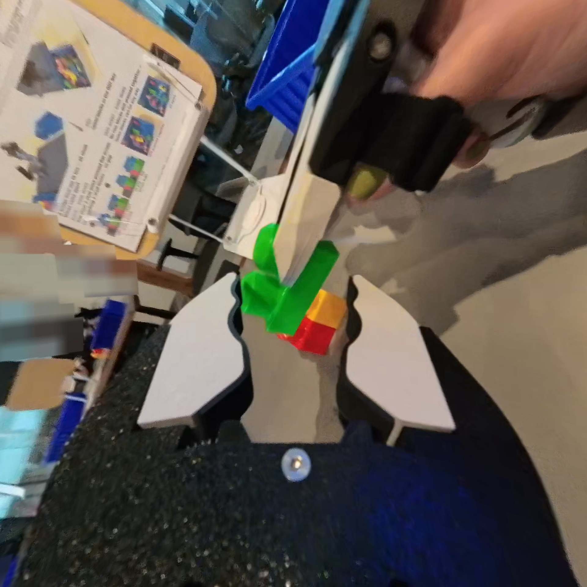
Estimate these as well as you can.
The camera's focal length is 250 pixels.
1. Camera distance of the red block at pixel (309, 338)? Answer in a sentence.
From the lens, the red block at pixel (309, 338) is about 243 millimeters away.
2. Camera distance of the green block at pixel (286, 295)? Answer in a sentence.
From the lens, the green block at pixel (286, 295) is about 137 millimeters away.
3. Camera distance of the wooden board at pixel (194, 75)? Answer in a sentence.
From the lens, the wooden board at pixel (194, 75) is about 381 millimeters away.
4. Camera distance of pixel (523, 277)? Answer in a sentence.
From the lens, pixel (523, 277) is about 159 millimeters away.
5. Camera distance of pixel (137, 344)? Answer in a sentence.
From the lens, pixel (137, 344) is about 1600 millimeters away.
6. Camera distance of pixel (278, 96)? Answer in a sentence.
From the lens, pixel (278, 96) is about 382 millimeters away.
